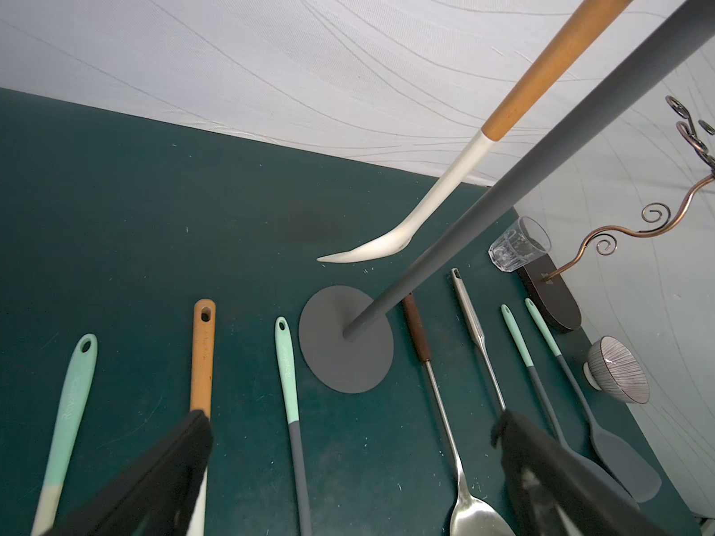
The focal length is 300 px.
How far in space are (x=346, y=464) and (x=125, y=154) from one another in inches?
17.94

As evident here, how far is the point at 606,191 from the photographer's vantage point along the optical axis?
658 millimetres

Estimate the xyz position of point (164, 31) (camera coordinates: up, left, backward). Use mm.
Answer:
(276, 242, -363)

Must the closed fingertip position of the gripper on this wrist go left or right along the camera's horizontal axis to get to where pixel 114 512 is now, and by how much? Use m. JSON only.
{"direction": "left", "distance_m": 0.048}

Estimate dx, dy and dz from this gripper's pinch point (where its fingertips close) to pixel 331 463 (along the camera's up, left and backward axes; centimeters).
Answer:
(-14.9, 2.8, -23.2)

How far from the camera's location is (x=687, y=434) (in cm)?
56.5

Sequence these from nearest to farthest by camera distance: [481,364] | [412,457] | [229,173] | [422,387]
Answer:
[412,457] → [422,387] → [229,173] → [481,364]

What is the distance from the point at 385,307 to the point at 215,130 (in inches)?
15.76

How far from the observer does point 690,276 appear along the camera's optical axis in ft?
1.816

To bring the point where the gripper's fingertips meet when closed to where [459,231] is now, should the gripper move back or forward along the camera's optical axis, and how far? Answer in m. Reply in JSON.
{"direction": "forward", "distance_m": 0.127}

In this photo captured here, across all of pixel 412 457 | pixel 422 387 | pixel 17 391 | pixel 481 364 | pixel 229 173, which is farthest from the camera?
pixel 481 364

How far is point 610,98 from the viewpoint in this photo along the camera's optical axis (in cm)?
14.5

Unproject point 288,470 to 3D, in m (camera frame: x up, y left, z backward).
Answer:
(-0.191, 0.070, -0.309)

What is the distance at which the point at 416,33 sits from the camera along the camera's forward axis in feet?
1.459

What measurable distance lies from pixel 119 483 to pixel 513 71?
27.23 inches

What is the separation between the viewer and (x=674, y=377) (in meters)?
0.578

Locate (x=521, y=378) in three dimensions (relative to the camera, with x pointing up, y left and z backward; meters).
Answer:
(-0.171, -0.273, -0.509)

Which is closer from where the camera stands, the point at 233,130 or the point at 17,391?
the point at 17,391

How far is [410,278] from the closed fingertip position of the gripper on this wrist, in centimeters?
19.2

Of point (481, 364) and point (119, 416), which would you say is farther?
point (481, 364)

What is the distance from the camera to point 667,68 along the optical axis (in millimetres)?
131

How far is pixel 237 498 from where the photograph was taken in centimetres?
28.2

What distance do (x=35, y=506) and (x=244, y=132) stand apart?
475 mm

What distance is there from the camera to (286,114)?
49.9cm

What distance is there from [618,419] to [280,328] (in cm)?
62.9

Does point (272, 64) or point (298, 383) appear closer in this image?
point (298, 383)

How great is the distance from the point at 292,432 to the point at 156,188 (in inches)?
13.11
